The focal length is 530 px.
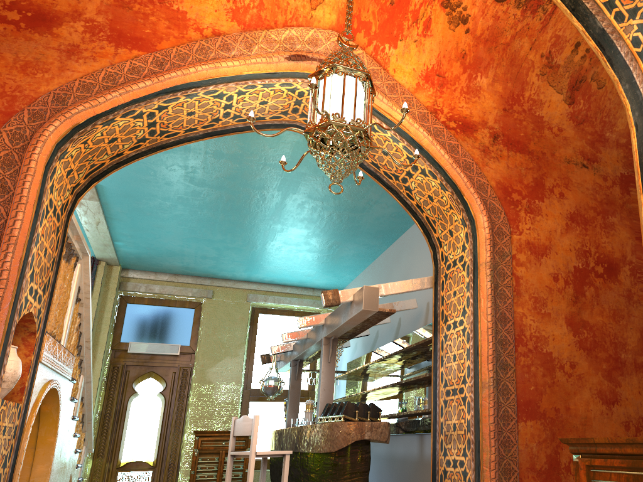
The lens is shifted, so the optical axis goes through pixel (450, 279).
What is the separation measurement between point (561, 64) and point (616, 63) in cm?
253

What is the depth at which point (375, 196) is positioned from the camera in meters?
7.77

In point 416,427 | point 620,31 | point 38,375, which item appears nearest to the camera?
point 620,31

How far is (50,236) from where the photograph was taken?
4246 millimetres

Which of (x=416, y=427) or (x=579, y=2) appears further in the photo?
(x=416, y=427)

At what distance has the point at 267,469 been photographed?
11.1 meters

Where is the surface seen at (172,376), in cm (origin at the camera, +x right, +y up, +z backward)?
(-564, -198, -1091)

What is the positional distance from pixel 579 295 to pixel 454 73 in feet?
8.79

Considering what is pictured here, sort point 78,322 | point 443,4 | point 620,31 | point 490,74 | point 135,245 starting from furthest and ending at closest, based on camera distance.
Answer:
point 135,245 → point 78,322 → point 490,74 → point 443,4 → point 620,31

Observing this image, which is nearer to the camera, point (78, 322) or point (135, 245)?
point (78, 322)

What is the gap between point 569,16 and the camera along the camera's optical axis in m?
3.58

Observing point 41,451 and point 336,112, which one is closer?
point 336,112

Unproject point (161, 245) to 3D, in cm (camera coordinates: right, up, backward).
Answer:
(-516, 61, -952)

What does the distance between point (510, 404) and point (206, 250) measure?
723cm

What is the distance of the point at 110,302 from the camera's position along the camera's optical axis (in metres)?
10.3

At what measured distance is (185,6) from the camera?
4491 mm

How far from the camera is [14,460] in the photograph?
13.5 feet

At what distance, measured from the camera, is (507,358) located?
200 inches

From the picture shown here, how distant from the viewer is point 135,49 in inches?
170

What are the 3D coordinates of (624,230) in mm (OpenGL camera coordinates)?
(2028, 578, -6264)

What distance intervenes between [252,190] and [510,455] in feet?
16.9

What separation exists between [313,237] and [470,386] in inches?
205

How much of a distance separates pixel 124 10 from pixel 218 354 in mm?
8102
